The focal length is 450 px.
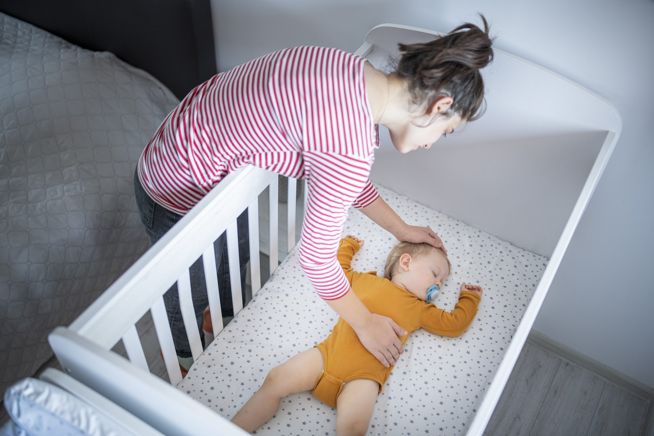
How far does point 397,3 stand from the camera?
1207 millimetres

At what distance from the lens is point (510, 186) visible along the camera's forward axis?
1.28 metres

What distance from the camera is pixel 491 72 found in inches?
44.6

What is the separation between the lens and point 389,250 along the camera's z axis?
1317 mm

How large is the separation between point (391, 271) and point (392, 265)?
0.01 m

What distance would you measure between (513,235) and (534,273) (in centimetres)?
13

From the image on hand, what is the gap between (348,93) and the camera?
69 cm

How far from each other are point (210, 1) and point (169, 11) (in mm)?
183

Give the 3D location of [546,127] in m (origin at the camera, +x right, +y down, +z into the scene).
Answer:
(0.56, -0.23, 1.14)

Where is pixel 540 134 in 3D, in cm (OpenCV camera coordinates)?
(55, -22, 116)

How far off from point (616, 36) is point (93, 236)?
1.44m

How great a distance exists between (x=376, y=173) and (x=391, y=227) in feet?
1.24

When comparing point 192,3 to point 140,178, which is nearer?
point 140,178

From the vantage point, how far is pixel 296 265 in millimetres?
1266

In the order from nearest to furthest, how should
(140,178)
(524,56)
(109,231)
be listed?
(140,178) → (524,56) → (109,231)

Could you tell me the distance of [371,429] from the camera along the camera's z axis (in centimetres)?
97

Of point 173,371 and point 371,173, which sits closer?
point 173,371

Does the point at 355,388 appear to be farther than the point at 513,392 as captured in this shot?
No

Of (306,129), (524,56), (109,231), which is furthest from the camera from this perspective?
(109,231)

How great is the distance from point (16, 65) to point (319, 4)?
1021mm

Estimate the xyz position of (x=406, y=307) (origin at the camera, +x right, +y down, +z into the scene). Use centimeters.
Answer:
(20, 22, 111)

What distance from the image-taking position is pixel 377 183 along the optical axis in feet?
5.02

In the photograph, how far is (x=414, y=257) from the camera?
1200 millimetres
